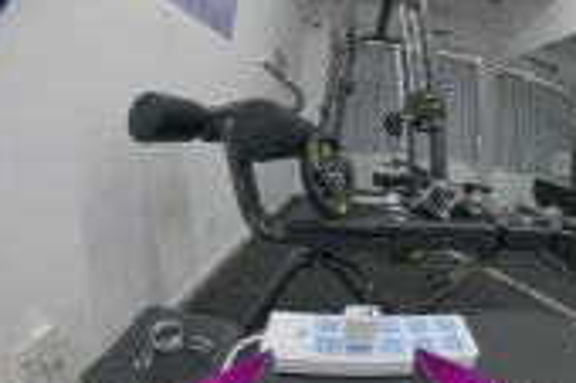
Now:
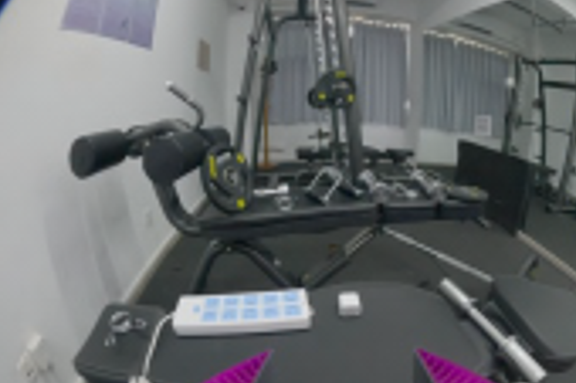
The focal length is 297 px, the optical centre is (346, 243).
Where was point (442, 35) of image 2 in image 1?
[513, 71]
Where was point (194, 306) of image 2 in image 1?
[298, 328]
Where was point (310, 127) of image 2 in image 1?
[383, 155]
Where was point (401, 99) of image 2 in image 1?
[474, 135]
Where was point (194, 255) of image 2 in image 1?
[257, 271]
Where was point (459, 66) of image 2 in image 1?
[529, 103]
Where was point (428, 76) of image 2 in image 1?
[500, 112]
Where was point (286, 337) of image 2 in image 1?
hidden
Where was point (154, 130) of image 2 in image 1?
[240, 107]
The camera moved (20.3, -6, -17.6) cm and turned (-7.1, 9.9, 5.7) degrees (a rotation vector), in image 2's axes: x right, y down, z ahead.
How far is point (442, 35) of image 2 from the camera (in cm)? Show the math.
In image 1: (513, 71)
Lens distortion: too large to triangulate
Depth by eye ≈ 401.5 cm
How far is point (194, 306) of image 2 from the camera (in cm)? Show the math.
In image 1: (298, 328)
Lens distortion: too large to triangulate
Depth by eye ≈ 58.0 cm
